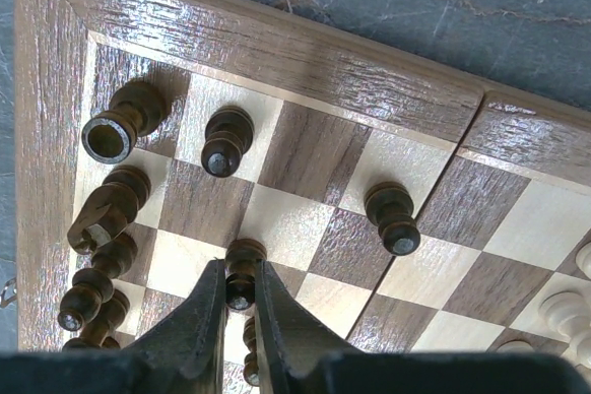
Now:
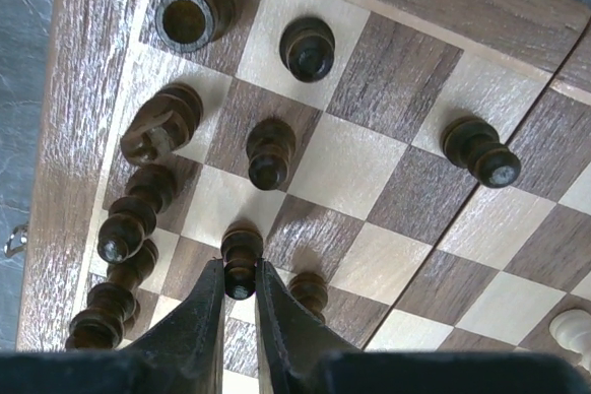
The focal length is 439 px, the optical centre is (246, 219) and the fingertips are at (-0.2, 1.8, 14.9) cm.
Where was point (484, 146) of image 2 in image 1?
[390, 217]
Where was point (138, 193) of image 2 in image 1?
[99, 260]
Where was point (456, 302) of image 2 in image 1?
[402, 337]
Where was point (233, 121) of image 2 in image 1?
[178, 192]
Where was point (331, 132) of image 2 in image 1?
[265, 199]
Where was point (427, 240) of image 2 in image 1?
[365, 285]
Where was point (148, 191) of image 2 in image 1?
[107, 258]
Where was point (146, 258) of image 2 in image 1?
[116, 310]
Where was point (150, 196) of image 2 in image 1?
[109, 262]
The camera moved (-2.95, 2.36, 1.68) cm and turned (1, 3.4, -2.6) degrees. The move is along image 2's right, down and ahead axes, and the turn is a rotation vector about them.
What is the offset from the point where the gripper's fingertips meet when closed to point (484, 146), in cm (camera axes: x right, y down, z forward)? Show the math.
Same point in image 1: (390, 217)
Lens distortion: small
Without the rotation = (390, 217) rotated by (-1, -3.4, 2.6) degrees = (361, 230)
Parallax in x = 361 − 484 = -123 px
Pixels from centre = 361 − 246 = 115 px
Depth = (focal length × move right − pixels from centre × move ahead) / parallax = (439 × (-2.95) − 115 × 1.68) / (-123) = (-1295.05 − 193.2) / (-123) = -1488.25 / (-123) = 12.1 cm
Right of the camera = (x − centre x) × depth / focal length = (484 − 246) × 12.1 / 439 = 6.6 cm
Down from the camera = (y − centre y) × depth / focal length = (146 − 219) × 12.1 / 439 = -2.0 cm
From the fingertips = (right, down, depth) − fingertips = (6.6, -2.0, 12.1) − (-0.2, 1.8, 14.9) = (6.8, -3.8, -2.8) cm
Between the fingers? no
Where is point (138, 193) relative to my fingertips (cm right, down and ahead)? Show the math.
Same point in image 1: (99, 260)
Lens distortion: small
Without the rotation = (99, 260) rotated by (-1, -3.4, 2.6) degrees = (67, 261)
Parallax in x = 67 − 138 = -71 px
Pixels from centre = 67 − 246 = -179 px
Depth = (focal length × move right − pixels from centre × move ahead) / parallax = (439 × (-2.95) − (-179) × 1.68) / (-71) = (-1295.05 − (-300.72)) / (-71) = -994.33 / (-71) = 14.0 cm
Right of the camera = (x − centre x) × depth / focal length = (138 − 246) × 14.0 / 439 = -3.4 cm
Down from the camera = (y − centre y) × depth / focal length = (193 − 219) × 14.0 / 439 = -0.8 cm
From the fingertips = (right, down, depth) − fingertips = (-3.4, -0.8, 14.0) − (-0.2, 1.8, 14.9) = (-3.2, -2.6, -0.9) cm
Between the fingers? no
